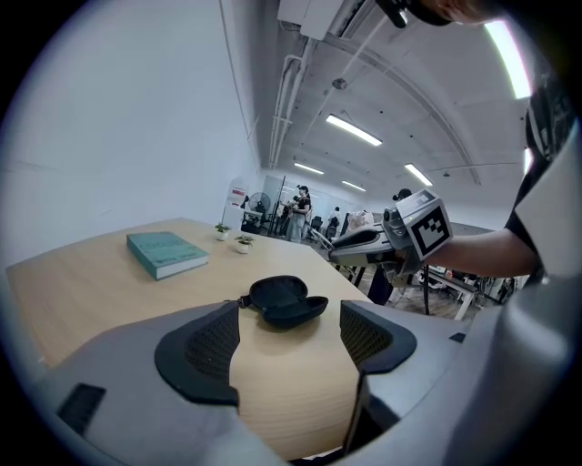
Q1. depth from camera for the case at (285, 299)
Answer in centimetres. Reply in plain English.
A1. From the lens, the case at (285, 299) is about 31.0 cm away.

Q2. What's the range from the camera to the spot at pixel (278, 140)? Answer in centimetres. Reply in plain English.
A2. Seen from the camera, the spot at pixel (278, 140) lies at a depth of 329.2 cm.

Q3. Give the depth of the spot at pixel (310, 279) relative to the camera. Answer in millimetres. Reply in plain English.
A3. The camera is separated from the spot at pixel (310, 279) by 488 mm.

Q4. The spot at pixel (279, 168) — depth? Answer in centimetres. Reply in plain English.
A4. The camera sees the spot at pixel (279, 168) at a depth of 506.6 cm.

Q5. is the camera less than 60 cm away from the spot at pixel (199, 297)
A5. Yes.

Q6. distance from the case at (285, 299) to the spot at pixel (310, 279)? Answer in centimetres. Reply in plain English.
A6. Going straight from the case at (285, 299) to the spot at pixel (310, 279) covers 19.7 cm.

